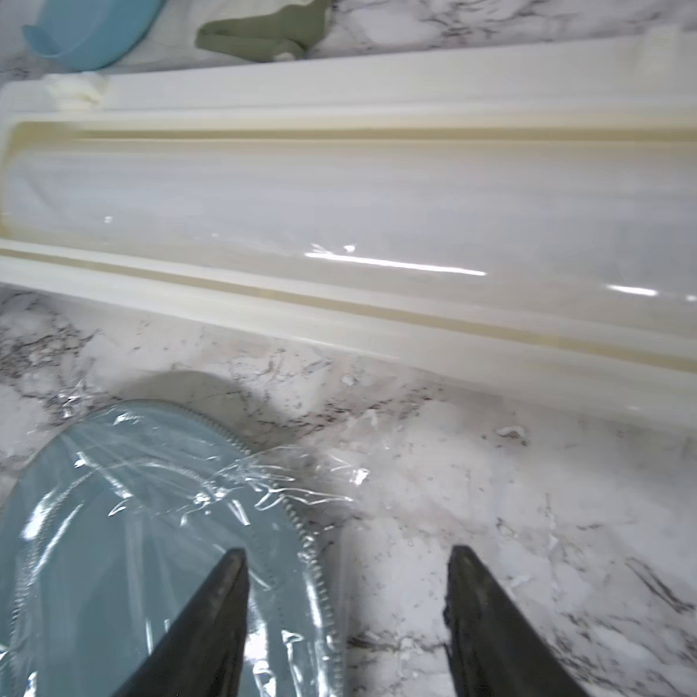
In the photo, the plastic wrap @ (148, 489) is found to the left of the gripper.
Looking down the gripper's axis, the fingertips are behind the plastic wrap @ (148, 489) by 9.7 centimetres.
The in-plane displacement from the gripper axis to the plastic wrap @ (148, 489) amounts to 10.4 centimetres to the left and 7.2 centimetres down.
